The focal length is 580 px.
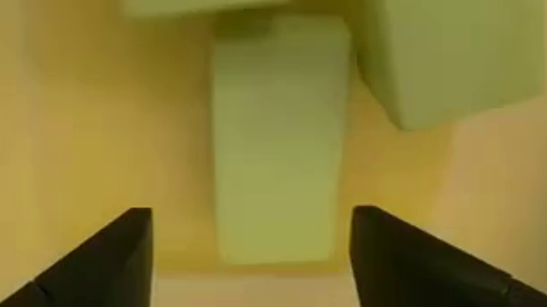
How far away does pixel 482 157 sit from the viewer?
166 mm

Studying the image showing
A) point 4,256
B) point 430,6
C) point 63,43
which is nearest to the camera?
point 430,6

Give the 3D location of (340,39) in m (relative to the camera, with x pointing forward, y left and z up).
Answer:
(0.121, -0.013, 0.023)

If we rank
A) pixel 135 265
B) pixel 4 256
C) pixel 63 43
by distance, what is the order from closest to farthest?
1. pixel 135 265
2. pixel 63 43
3. pixel 4 256

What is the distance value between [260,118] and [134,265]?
0.05 meters

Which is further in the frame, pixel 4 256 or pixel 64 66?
pixel 4 256

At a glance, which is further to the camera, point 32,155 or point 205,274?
point 205,274

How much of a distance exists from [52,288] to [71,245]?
100 mm

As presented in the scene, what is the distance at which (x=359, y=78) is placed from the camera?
14.8 centimetres

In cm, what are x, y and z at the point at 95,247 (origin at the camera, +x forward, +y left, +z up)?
(8.4, 2.7, -1.4)

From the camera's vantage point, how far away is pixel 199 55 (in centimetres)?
14.2

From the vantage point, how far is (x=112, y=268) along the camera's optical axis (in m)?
0.08

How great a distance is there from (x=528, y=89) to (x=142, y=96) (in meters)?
0.09

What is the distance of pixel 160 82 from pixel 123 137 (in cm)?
1.9

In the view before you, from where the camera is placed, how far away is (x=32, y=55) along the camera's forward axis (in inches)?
5.38

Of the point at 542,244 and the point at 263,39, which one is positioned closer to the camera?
the point at 263,39

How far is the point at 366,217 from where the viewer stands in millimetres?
104

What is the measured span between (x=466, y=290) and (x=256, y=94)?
6.3 cm

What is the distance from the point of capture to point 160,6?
0.10 meters

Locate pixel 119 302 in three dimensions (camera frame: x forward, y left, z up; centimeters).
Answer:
(7.6, 2.1, -2.0)

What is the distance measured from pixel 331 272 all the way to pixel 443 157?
4.9 cm

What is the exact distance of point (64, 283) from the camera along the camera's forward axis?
0.235 ft

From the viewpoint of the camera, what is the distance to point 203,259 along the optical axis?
17.2cm
